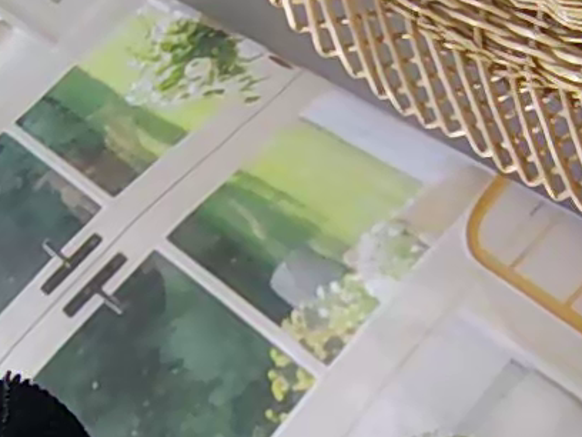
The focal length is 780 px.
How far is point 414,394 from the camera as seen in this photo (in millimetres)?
570

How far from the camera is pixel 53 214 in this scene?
823 mm

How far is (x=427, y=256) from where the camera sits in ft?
2.047

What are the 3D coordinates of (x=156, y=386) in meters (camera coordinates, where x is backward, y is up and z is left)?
(-0.671, -0.145, 0.114)

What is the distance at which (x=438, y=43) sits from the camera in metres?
0.379

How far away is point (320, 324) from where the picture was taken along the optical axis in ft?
2.082

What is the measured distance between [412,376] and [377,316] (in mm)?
61

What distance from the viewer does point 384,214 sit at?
662mm

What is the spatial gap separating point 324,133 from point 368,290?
0.170 m

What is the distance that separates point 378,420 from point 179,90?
419 mm

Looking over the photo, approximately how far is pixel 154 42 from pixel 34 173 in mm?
187

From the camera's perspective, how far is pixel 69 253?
78.9cm

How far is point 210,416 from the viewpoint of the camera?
63.5 cm

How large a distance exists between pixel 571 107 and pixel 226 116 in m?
0.486

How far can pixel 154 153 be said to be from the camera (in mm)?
806

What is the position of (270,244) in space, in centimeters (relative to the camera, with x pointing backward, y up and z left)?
(-69.5, -2.5, 1.6)

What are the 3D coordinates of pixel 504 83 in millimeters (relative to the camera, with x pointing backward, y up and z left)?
(-366, 61, -100)
